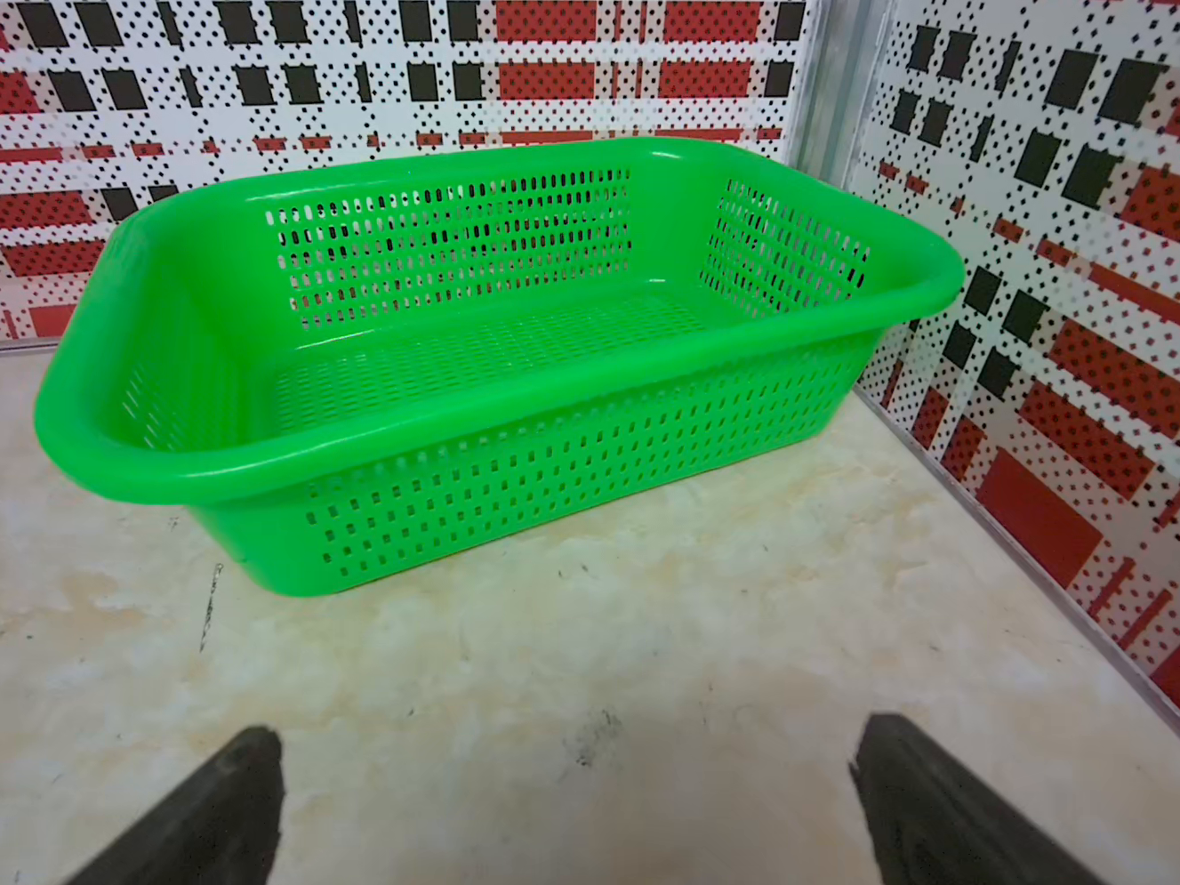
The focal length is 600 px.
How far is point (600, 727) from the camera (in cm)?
21.6
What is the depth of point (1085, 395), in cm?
30.0
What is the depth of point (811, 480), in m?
0.316
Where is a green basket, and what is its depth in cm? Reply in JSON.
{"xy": [169, 461], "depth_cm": 17.3}
